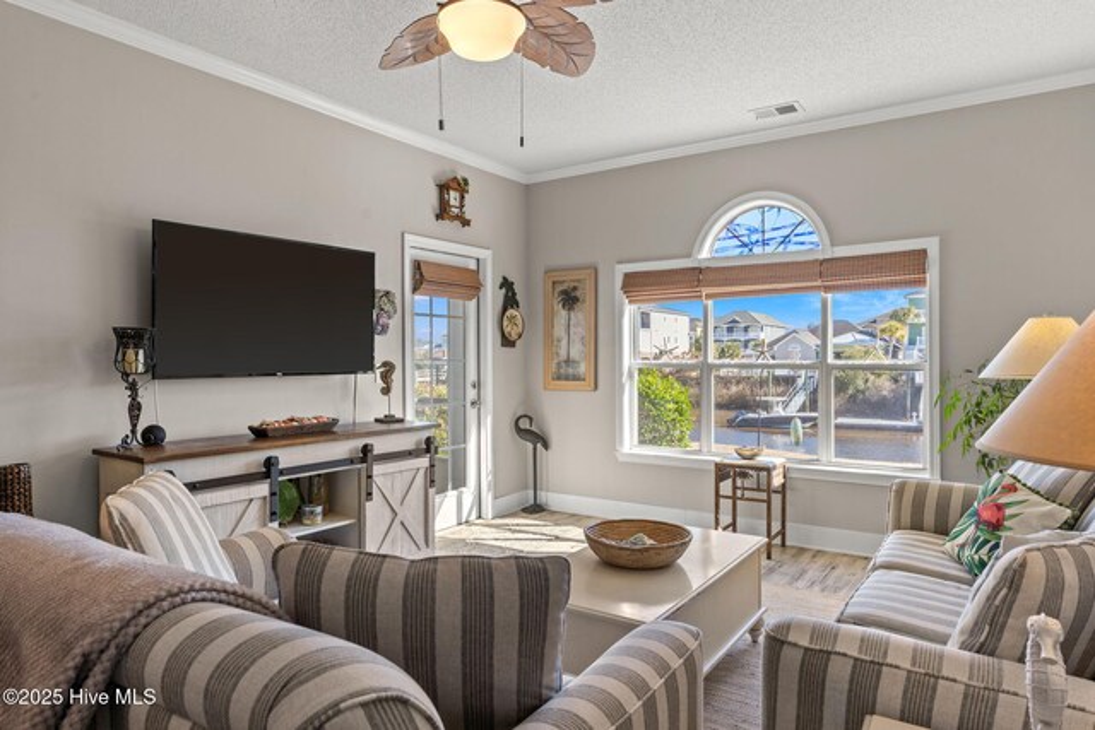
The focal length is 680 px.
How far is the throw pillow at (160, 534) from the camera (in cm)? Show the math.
Edges: (99, 519), (235, 571)
True span: about 35.9 cm
Span in pixels = sqrt((235 - 99)^2 + (571 - 519)^2) = 146 px
Distance from the camera = focal length * true span / span in pixels = 680 * 35.9 / 146 = 167.2 cm
